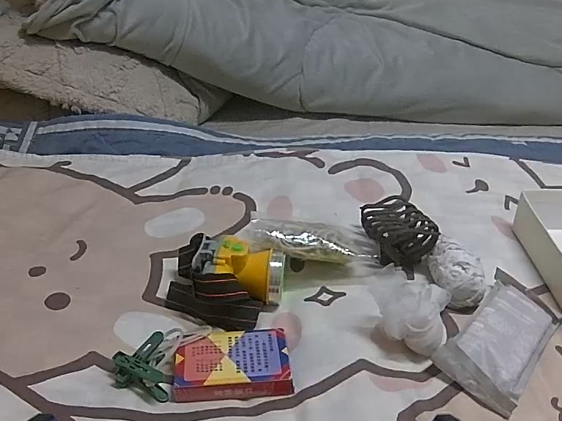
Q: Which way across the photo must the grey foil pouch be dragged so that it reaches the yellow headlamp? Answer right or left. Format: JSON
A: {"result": "left"}
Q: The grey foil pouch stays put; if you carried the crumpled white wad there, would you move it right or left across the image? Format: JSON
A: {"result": "right"}
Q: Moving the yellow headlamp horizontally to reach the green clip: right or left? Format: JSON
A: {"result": "left"}
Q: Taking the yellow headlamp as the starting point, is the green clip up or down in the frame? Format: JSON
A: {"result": "down"}
